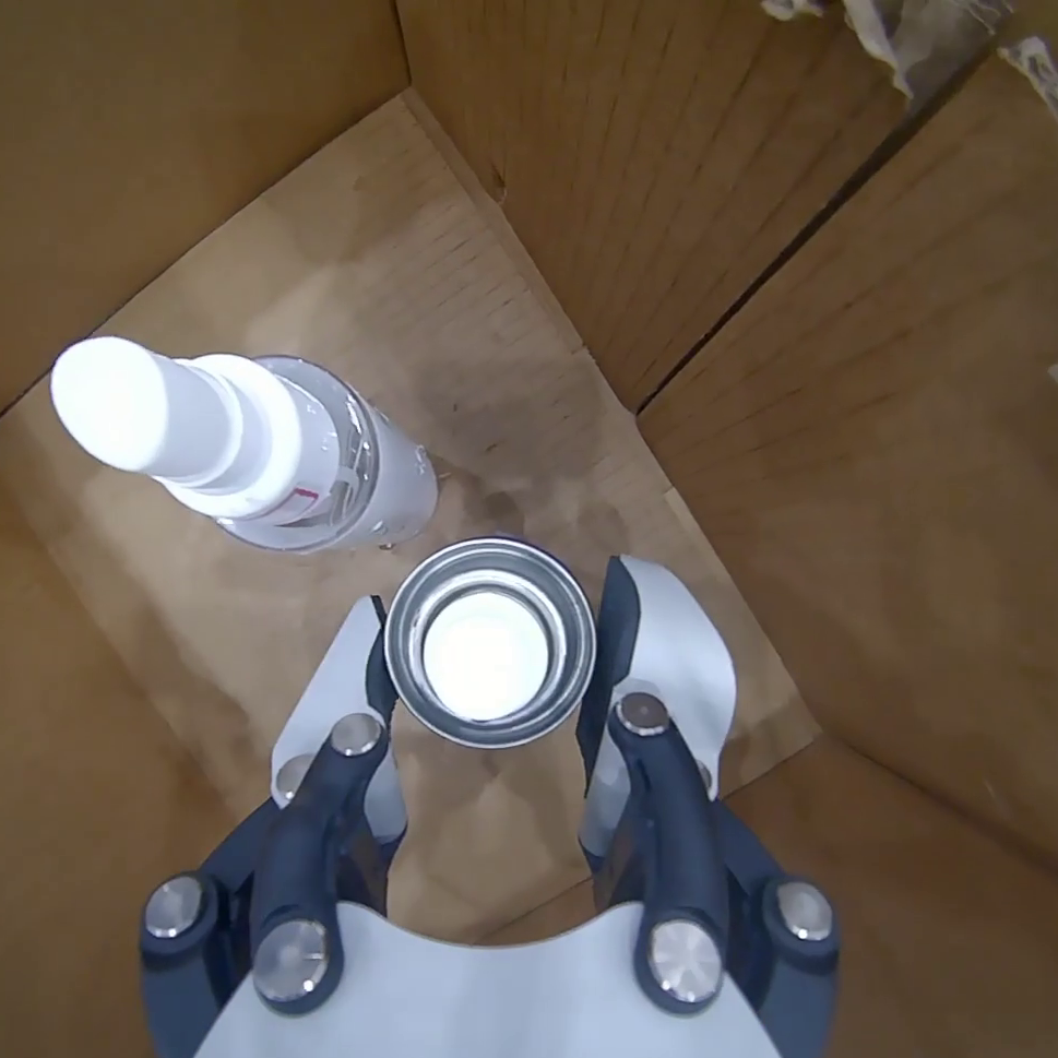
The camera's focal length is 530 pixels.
Q1. the can located at (488, 630), width
Answer in inches.
A1. approx. 1.5 in

Q2. Between the white-capped bottle located at (270, 446) and the can located at (488, 630), what's the distance? Answer in inches.
A2. approx. 1.8 in

Q3. Width of the shiny metal cup please. Answer in inches.
A3. approx. 1.5 in

Q4. Camera distance of the white-capped bottle? Answer in inches.
A4. approx. 3.3 in

